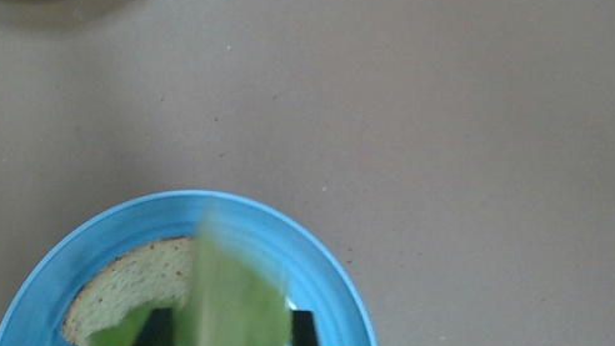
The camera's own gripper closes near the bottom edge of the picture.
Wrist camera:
- side-to-side offset of the bread seen at (131,280) from fingertips
- 59 mm to the left.
- What's the approach distance from the fingertips to the plate seen at (336,286)?
- 95 mm.
- Along the gripper's pointing direction, would the bread seen at (131,280) lie beyond a 40 mm advance? Write 1 for yes and 0 for no.
- 1
- What's the forward offset of the green lettuce leaf seen at (233,325) from the fingertips along the tool axis?
- 14 mm.
- With respect to the gripper, is the plate seen at (336,286) located on the left or on the right?
- Right.
